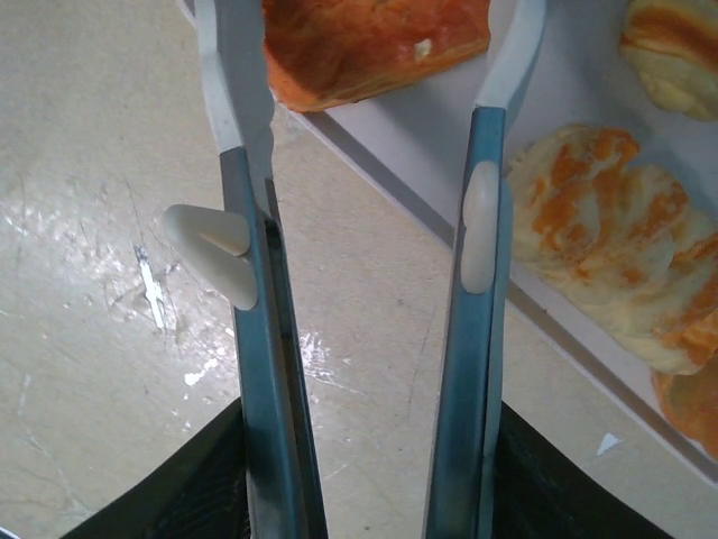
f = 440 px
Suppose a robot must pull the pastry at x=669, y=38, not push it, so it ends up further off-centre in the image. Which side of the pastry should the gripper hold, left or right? Right
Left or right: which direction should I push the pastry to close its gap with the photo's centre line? Left
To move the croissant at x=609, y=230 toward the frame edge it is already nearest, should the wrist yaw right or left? Left
